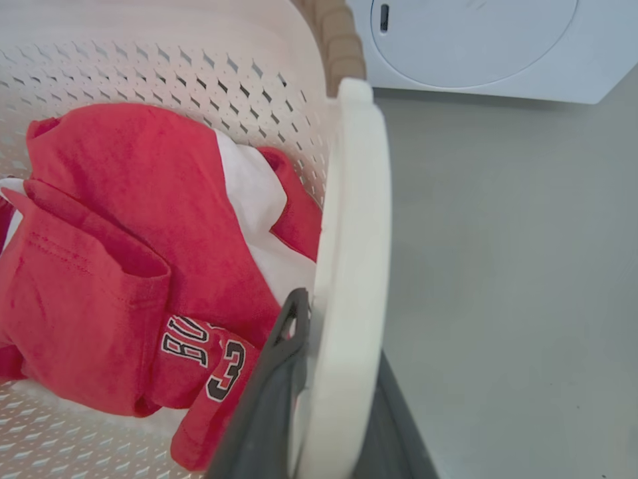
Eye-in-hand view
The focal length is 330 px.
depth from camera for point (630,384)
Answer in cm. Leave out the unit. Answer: 19.2
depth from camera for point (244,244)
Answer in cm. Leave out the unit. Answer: 13.6
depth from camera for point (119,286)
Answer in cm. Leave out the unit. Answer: 12.5
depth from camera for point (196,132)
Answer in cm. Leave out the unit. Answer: 14.9
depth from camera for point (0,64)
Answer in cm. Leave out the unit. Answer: 17.3
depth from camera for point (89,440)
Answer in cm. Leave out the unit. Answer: 16.6
